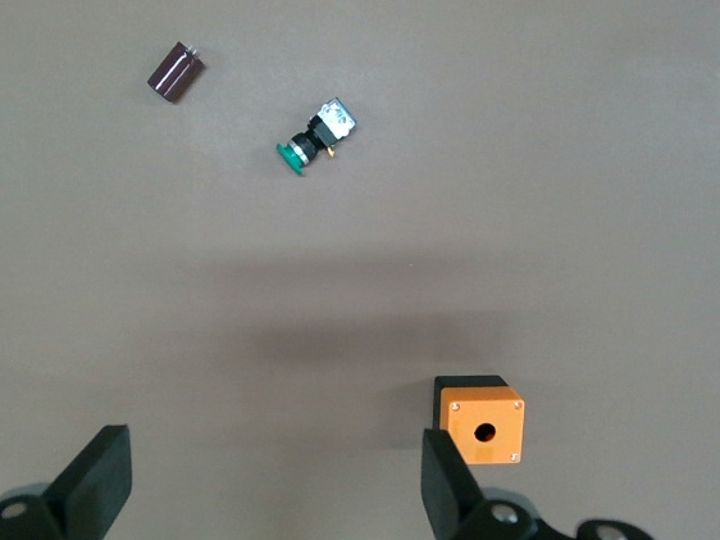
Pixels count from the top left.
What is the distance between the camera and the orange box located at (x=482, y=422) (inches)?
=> Its depth is about 20in.
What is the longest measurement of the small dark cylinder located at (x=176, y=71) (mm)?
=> It measures roughly 53mm.
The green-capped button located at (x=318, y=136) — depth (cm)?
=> Maybe 49cm.
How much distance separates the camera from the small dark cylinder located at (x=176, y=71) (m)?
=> Estimated at 0.48m.
